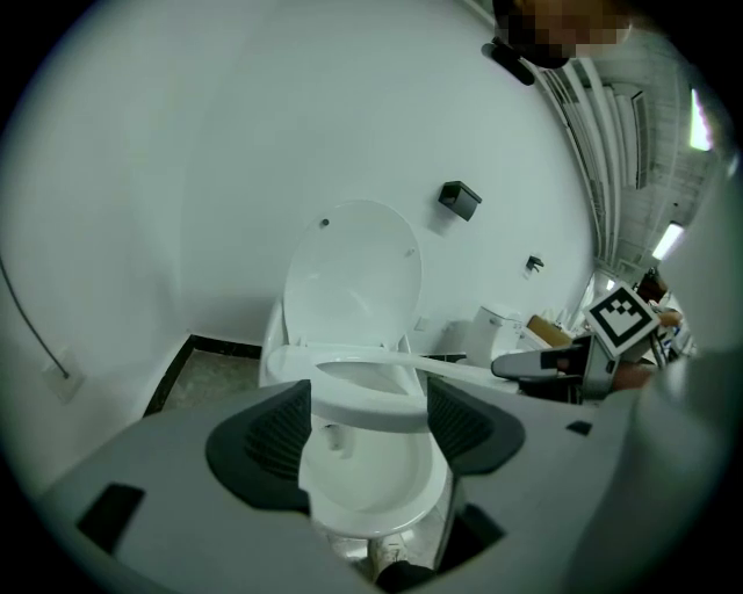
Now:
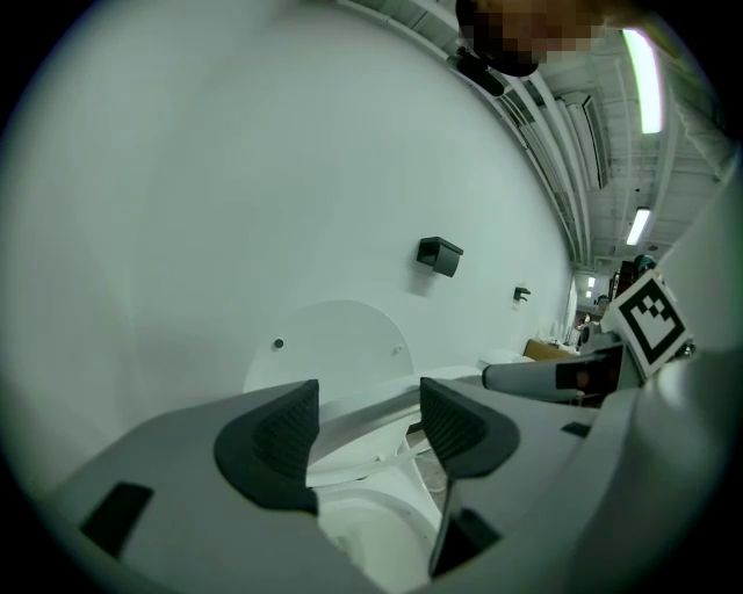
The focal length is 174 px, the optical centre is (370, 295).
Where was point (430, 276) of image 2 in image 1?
[448, 218]
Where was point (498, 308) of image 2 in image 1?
[509, 269]
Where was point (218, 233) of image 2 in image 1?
[270, 155]
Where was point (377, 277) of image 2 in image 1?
[401, 208]
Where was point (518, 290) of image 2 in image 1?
[532, 259]
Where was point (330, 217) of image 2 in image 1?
[366, 150]
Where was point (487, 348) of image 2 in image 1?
[491, 300]
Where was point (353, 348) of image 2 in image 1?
[378, 240]
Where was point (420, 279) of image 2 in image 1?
[439, 218]
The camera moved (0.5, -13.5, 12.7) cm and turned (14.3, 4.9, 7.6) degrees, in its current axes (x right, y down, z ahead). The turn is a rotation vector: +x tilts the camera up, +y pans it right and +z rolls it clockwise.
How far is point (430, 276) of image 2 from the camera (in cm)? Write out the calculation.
In image 1: (448, 218)
Lens distortion: too large to triangulate
Depth ≈ 78.0 cm
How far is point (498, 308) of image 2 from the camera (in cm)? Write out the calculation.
In image 1: (509, 269)
Lens distortion: too large to triangulate
Depth ≈ 113.4 cm
